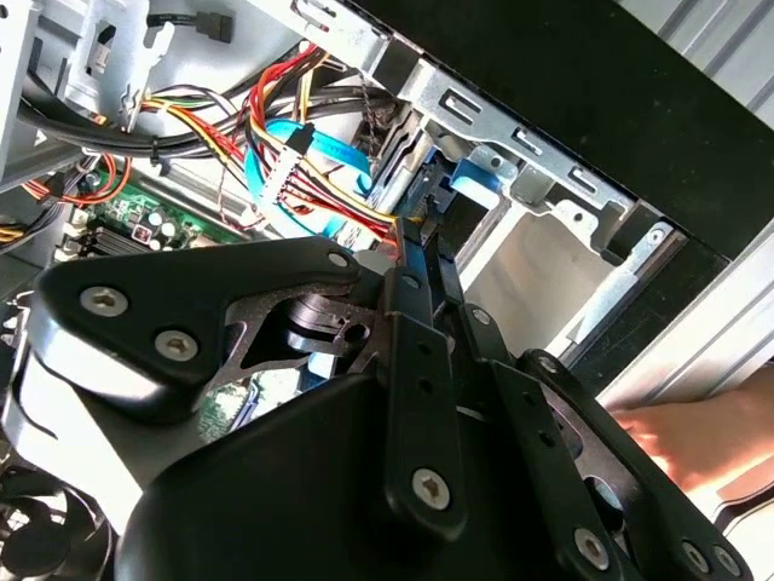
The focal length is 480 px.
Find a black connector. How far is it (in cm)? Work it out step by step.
Pixel: (215, 24)
Edge pixels: (196, 21), (232, 30)
Size in pixels = sqrt((232 - 196)^2 + (30 - 21)^2) = 37 px
Actual size ≈ 2.0 cm
Depth = focal length * actual size / size in pixels = 480 * 2.0 / 37 = 25.9 cm
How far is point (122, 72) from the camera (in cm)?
22.9
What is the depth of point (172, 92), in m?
0.266
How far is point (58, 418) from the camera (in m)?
0.071
